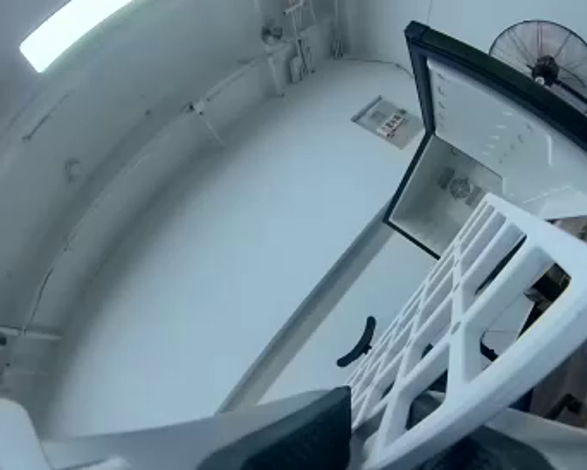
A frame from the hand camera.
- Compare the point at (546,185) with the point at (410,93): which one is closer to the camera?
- The point at (546,185).
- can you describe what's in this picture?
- a tilted, wide-angle view of a room shows a white plastic lattice in front, an open dark-edged box with a white interior, a fan and a bright ceiling light.
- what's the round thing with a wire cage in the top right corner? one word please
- fan
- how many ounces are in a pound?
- 16 ounces
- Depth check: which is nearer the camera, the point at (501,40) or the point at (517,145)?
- The point at (517,145).
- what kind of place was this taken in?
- it's an indoor room with plain pale walls and pipes running along near the ceiling.
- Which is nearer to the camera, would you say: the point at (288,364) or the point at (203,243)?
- The point at (288,364).
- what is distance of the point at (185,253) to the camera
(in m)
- Approx. 1.95 m.
